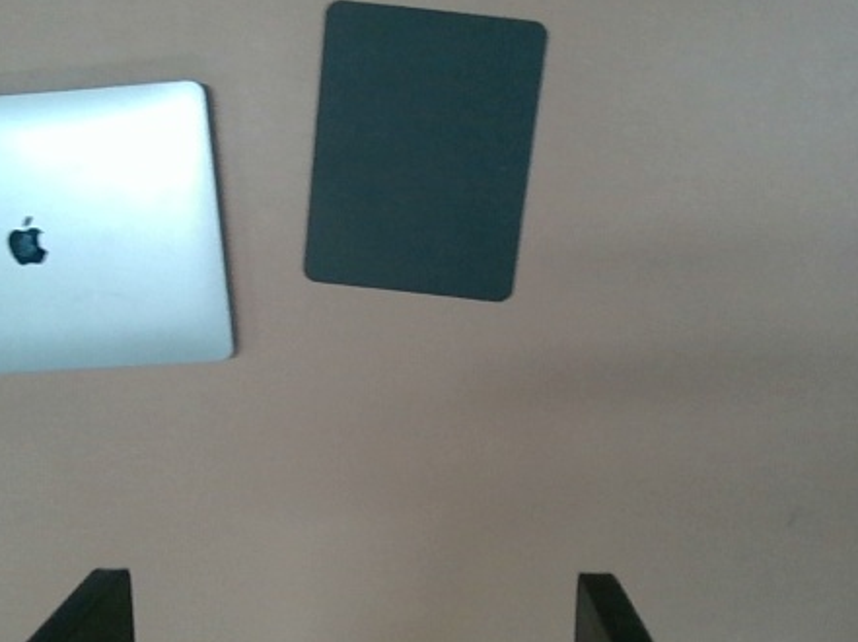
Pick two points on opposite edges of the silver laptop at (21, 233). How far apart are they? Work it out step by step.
Physical span ≈ 21.2 cm
Endpoints: (11, 97), (32, 370)
Span in pixels = √((32 − 11)² + (370 − 97)²) = 274 px
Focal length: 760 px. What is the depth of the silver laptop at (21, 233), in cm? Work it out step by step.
Distance = focal length × physical span ÷ span in pixels = 760 × 21.2 ÷ 274 = 58.8 cm
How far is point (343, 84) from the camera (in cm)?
56.1
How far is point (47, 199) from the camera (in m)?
0.576
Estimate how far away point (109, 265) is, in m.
0.585
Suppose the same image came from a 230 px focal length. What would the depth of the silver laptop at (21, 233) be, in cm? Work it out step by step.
Distance = focal length × physical span ÷ span in pixels = 230 × 21.2 ÷ 274 = 17.8 cm
